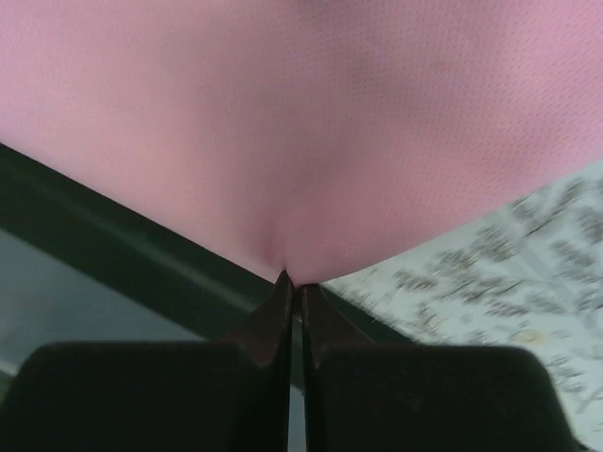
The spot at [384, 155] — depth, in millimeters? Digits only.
116
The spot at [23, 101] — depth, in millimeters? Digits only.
132
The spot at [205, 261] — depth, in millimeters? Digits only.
196
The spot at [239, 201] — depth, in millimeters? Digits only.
139
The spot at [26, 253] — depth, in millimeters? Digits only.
245
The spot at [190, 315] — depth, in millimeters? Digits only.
243
